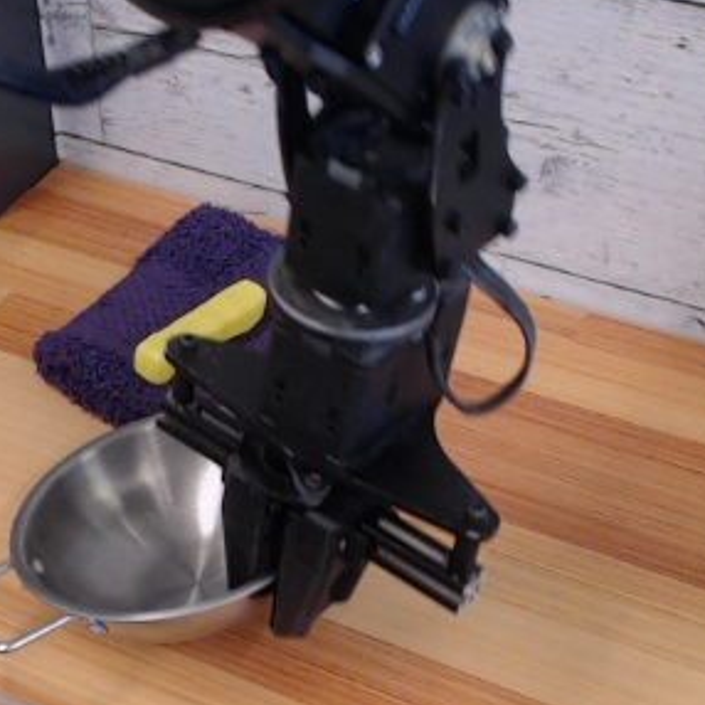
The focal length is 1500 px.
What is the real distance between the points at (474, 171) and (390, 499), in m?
0.083
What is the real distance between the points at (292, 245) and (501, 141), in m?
0.052
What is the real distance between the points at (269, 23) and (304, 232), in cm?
8.8
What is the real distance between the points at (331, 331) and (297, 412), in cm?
3.6
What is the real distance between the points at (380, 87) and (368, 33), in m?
0.012
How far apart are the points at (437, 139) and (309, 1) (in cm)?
5.5
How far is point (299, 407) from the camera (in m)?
0.366
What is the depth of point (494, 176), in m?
0.329
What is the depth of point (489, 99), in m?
0.307
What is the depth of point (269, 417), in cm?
37.5
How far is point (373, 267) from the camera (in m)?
0.328
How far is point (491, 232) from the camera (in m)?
0.344
